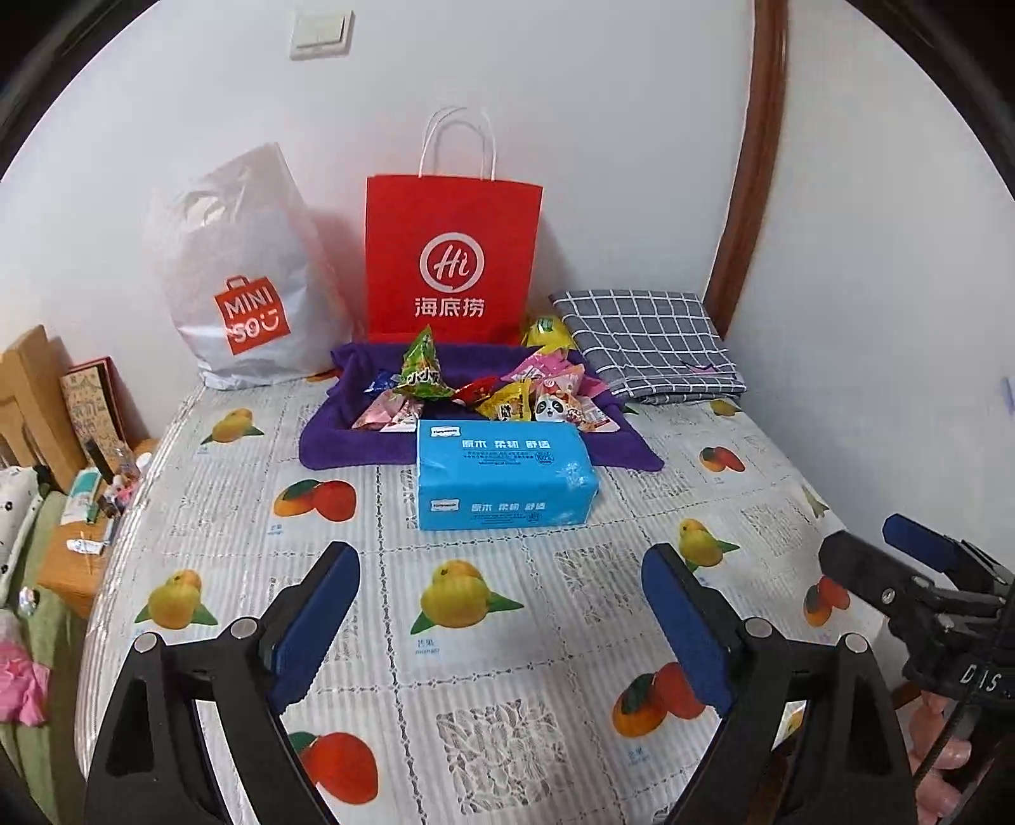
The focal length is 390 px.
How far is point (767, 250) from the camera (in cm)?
57.6
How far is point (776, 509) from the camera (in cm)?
39.9
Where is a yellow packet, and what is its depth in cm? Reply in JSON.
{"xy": [509, 405], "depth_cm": 42.6}
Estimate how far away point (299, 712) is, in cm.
18.7
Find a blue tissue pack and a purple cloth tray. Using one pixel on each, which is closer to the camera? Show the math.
Blue tissue pack: at (481, 474), depth ≈ 31.2 cm
Purple cloth tray: at (329, 445), depth ≈ 35.8 cm
Compare the depths: 31.2 < 35.8
Closer to the camera: blue tissue pack
